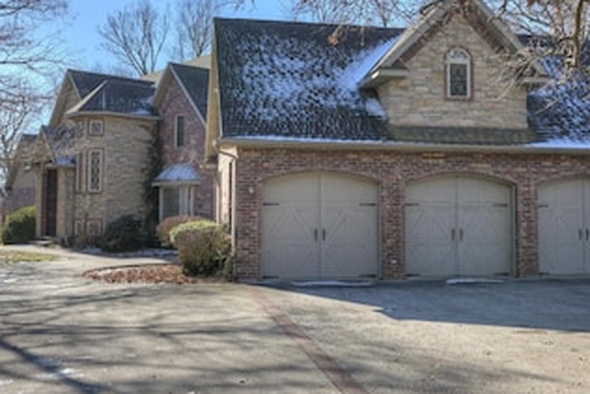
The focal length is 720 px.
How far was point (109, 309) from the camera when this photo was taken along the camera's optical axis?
1256 centimetres

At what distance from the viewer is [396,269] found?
55.8ft

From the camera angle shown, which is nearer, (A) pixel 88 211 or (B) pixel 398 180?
(B) pixel 398 180

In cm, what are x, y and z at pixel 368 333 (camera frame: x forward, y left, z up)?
(1034, -106, -191)

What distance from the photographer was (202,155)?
26.5 m

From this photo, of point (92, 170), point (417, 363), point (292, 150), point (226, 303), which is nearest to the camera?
point (417, 363)

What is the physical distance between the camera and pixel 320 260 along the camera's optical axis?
16954 mm

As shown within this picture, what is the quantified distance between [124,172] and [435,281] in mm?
16540

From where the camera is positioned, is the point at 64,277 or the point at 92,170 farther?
the point at 92,170

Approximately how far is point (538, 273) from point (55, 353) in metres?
12.6

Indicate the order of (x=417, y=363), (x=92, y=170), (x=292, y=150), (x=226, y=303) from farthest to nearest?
(x=92, y=170), (x=292, y=150), (x=226, y=303), (x=417, y=363)

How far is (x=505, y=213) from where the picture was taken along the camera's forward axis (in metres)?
17.8

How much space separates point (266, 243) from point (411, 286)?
3.44 meters

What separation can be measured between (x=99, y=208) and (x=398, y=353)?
22.3 m

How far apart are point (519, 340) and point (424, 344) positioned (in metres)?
1.37

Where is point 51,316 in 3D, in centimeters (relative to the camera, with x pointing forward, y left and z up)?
(1184, 388, -188)

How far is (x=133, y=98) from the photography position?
102 ft

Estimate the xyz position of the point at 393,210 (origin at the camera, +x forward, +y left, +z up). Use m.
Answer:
(16.98, -2.33, -0.29)

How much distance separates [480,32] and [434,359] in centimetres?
1119

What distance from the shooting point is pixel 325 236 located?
16940 millimetres

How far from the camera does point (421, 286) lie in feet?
52.8

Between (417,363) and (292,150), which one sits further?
(292,150)

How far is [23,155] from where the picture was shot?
69.6 feet
